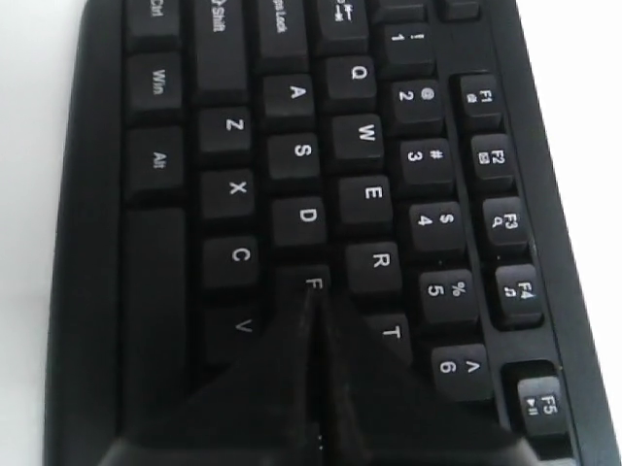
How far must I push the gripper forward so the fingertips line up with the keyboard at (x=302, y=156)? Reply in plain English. The axial distance from the jaws to the keyboard at (x=302, y=156) is 3.2 cm.
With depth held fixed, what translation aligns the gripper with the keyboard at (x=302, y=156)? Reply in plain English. To face the keyboard at (x=302, y=156) head-on, the hand should translate 0.3 cm left and 4.1 cm up.
